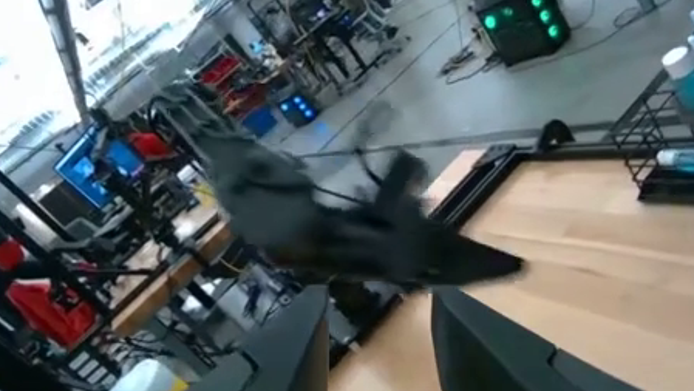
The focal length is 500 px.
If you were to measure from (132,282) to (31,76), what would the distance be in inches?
135.67

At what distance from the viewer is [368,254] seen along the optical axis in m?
0.386

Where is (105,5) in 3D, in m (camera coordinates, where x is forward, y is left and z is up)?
(4.800, 2.296, 1.804)

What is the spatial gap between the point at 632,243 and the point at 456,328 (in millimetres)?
551

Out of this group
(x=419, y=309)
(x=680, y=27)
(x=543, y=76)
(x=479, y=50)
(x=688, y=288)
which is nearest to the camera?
(x=688, y=288)

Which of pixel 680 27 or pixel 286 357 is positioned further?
pixel 680 27

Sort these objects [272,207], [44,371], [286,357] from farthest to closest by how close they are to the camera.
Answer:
[44,371], [272,207], [286,357]

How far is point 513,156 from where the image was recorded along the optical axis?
84.1 cm

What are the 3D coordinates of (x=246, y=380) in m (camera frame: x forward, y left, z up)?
(0.063, 0.013, -0.024)

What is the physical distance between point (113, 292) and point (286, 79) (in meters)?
3.901

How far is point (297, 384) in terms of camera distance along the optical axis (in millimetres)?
64

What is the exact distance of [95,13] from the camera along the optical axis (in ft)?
15.682

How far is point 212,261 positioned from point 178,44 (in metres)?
3.868

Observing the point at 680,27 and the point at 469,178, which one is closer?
the point at 469,178

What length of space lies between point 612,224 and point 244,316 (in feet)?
7.803

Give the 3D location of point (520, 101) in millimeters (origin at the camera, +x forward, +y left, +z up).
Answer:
(3231, -1099, 595)

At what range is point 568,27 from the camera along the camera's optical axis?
11.661 feet

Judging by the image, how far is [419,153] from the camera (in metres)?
3.675

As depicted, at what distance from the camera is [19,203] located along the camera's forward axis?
2627mm

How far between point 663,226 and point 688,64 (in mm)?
170

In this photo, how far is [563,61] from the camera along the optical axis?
3.304 metres

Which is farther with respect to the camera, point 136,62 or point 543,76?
point 136,62

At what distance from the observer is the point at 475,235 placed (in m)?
0.766
